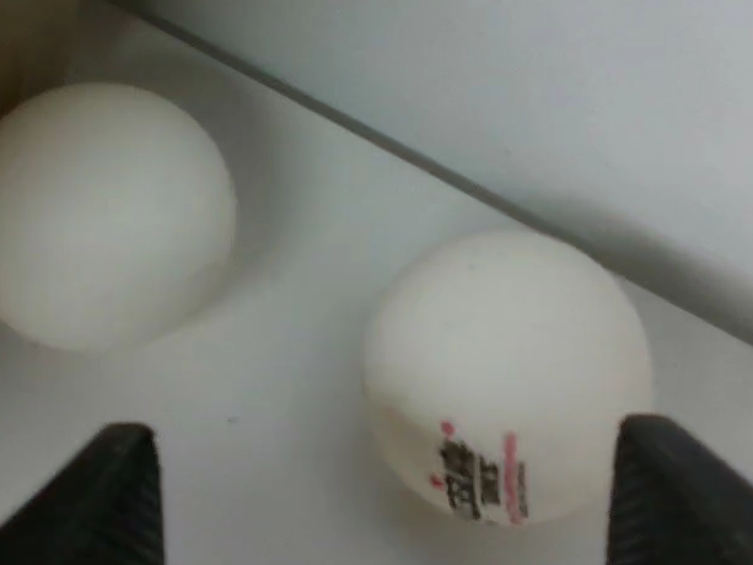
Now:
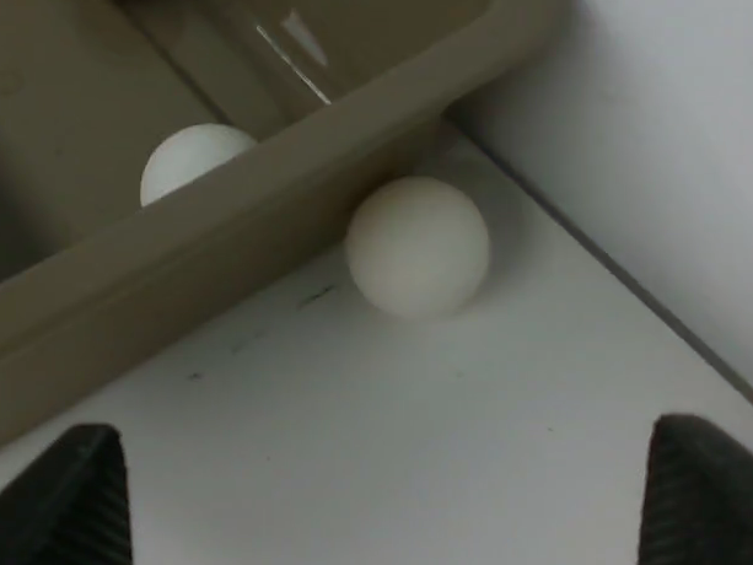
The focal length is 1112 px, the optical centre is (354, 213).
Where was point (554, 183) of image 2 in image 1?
[297, 60]
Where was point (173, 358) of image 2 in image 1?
out of view
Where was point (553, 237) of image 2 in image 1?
[323, 142]
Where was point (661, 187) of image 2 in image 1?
[481, 12]
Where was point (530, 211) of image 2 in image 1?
[274, 111]
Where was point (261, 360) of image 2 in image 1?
out of view
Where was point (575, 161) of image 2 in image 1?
[324, 13]
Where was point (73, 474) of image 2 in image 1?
on the gripper
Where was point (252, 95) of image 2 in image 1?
out of view
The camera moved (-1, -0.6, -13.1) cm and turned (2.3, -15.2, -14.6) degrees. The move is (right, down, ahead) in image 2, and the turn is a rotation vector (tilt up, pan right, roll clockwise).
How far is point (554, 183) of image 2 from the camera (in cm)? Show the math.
Same point in image 1: (297, 60)
Lens distortion: small
Corrected for the turn = (297, 60) rotated by (-2.3, 15.2, 14.6) degrees = (628, 130)
Parallax in x = 628 - 554 = 74 px
Pixels from centre = 628 - 354 = 274 px
Depth = (focal length * move right - pixels from centre * move ahead) / parallax = (1112 * (-1) - 274 * (-13.1)) / 74 = (-1112 - (-3589.4)) / 74 = 2477.4 / 74 = 33.5 cm
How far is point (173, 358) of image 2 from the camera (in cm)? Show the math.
Same point in image 1: out of view, so can't triangulate
Depth by eye ~ 29.4 cm
